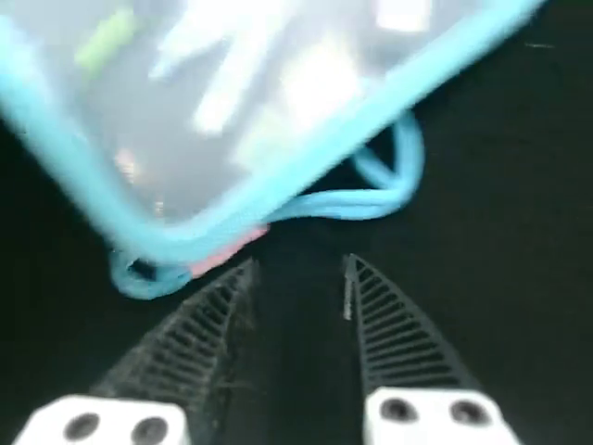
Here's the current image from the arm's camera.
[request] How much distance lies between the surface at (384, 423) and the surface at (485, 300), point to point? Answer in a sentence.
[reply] I get 12.9 cm.
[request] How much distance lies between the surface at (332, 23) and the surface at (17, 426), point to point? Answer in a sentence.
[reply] I get 20.2 cm.
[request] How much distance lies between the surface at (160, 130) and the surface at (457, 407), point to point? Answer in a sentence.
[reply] I get 13.9 cm.
